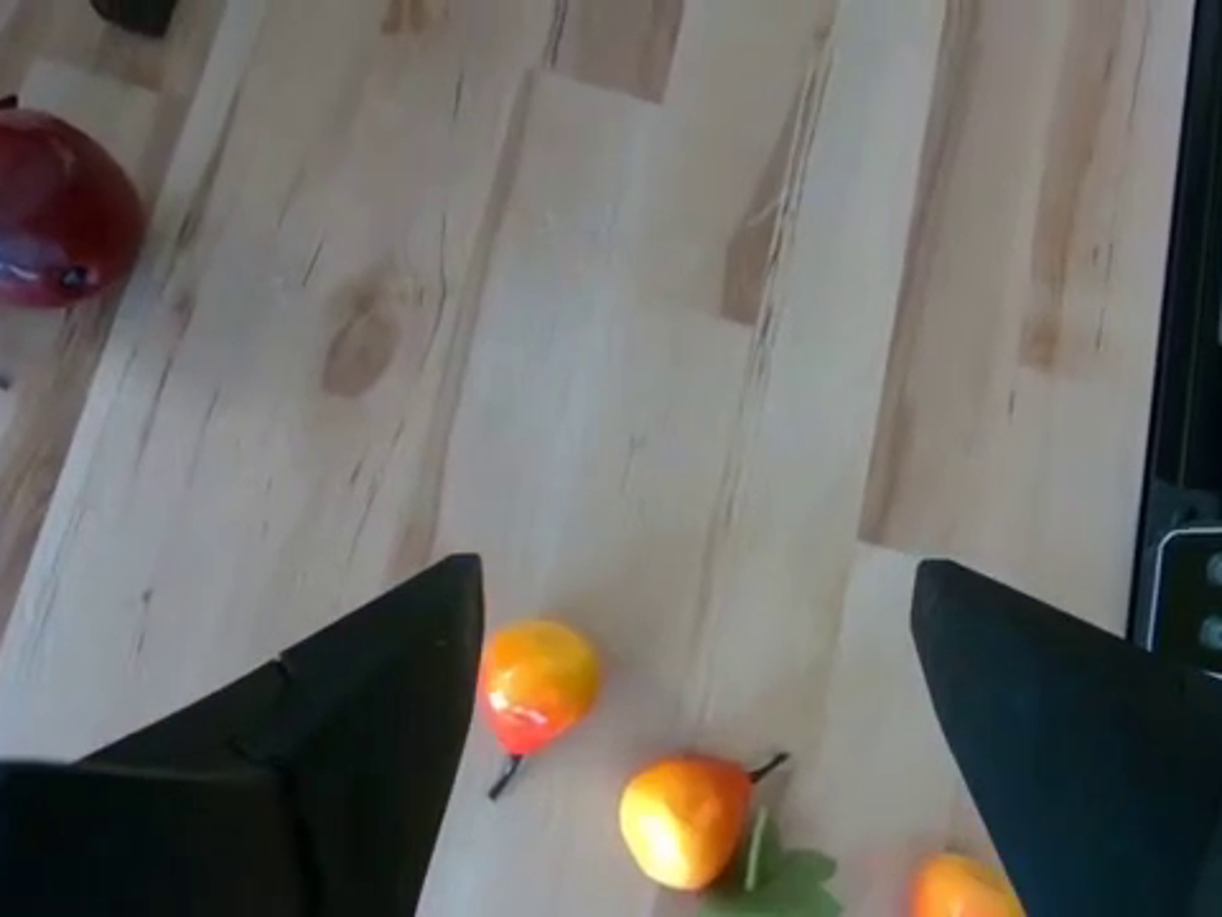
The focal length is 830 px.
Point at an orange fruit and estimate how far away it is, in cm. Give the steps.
Position in the image: (683, 806)
Edges: (623, 804), (738, 835)
Size in the image = √((738 - 623)² + (835 - 804)²) = 119 px
Real size ≈ 3.0 cm
Depth = focal length · real size / size in the image = 830 · 3.0 / 119 = 20.9 cm
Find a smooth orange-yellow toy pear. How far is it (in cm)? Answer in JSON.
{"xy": [543, 666], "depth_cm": 20.7}
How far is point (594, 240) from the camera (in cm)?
24.9
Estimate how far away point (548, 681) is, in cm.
20.5
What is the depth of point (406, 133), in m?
0.244
